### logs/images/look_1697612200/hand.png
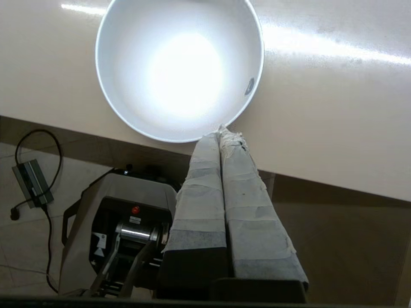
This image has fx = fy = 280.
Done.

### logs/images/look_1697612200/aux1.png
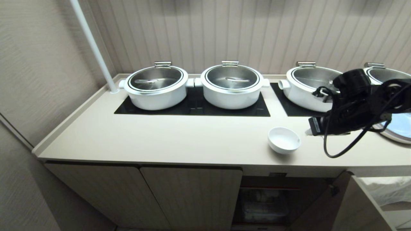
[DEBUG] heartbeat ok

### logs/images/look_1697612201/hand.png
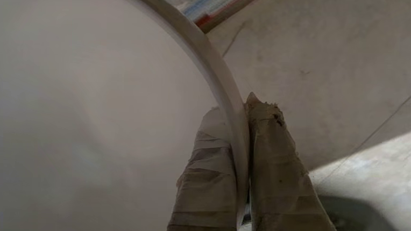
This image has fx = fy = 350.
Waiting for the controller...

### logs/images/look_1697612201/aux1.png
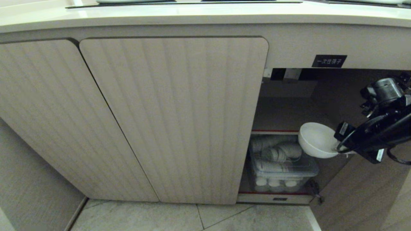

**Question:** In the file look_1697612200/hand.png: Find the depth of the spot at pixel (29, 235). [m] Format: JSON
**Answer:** {"result_m": 1.375}

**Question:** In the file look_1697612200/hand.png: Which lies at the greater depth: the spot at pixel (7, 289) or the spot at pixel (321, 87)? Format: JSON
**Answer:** {"result": "spot at pixel (7, 289)"}

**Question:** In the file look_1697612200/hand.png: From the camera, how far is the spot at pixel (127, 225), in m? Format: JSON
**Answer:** {"result_m": 1.066}

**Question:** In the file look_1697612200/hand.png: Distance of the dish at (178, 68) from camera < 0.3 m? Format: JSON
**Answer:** {"result": true}

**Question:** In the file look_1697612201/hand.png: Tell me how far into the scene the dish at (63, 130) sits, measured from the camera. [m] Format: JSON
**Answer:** {"result_m": 0.162}

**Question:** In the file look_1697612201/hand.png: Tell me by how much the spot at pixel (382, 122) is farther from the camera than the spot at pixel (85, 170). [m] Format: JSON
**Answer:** {"result_m": 0.493}

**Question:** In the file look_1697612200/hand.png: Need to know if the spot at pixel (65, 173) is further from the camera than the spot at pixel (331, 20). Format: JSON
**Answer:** {"result": true}

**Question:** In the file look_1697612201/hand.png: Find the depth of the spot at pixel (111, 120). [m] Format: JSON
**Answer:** {"result_m": 0.162}

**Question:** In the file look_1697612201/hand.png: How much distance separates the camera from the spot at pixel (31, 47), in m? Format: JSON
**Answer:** {"result_m": 0.139}

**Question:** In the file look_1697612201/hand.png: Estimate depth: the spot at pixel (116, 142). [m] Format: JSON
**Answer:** {"result_m": 0.166}

